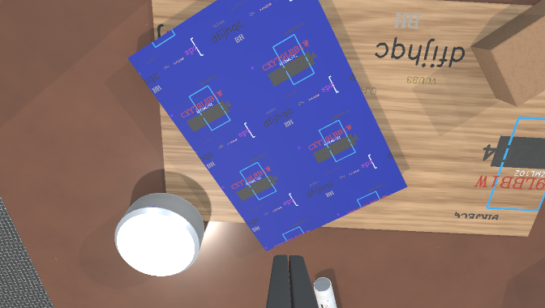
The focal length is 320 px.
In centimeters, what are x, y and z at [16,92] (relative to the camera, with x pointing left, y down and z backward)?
(24.0, -5.8, -29.8)

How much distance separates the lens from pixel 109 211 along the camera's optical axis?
0.353 meters

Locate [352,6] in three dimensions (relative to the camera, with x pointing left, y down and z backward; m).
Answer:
(-0.067, -0.124, -0.267)

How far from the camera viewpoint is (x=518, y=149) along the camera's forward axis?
1.056 feet

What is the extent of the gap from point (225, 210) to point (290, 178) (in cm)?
8.4

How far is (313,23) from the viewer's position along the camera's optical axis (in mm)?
258

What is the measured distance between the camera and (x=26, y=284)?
1388 mm

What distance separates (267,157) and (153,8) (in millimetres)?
164

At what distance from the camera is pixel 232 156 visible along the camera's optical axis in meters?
0.306

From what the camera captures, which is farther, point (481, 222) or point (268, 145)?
point (481, 222)

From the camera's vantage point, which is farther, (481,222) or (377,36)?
(481,222)

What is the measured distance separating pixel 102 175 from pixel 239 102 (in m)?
0.171

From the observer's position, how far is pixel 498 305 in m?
0.411

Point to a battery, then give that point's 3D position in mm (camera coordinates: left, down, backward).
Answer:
(327, 305), at (-62, 173, -381)

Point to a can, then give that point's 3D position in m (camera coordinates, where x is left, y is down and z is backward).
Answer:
(159, 234), at (0.110, 0.079, -0.319)

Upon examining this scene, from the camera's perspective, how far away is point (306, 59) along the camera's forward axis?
0.269 meters

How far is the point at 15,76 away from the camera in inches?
11.50

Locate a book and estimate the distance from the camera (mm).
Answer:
[272,106], 286 mm
